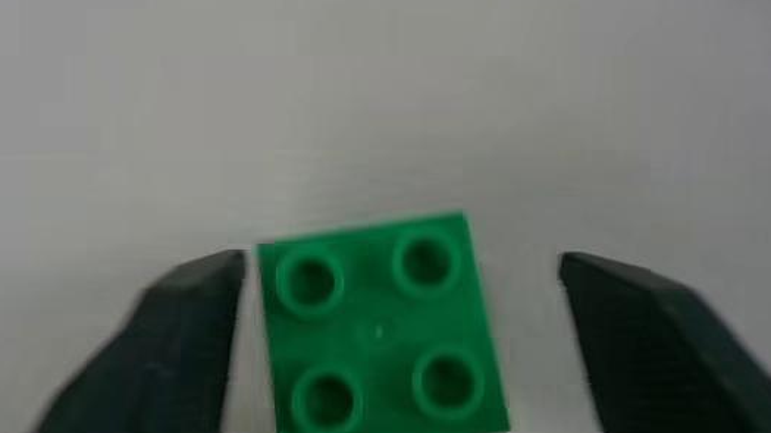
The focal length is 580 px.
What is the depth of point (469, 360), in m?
0.08
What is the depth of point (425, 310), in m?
0.09
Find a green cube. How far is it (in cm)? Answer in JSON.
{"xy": [379, 344], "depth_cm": 8.7}
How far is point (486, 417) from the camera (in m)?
0.08
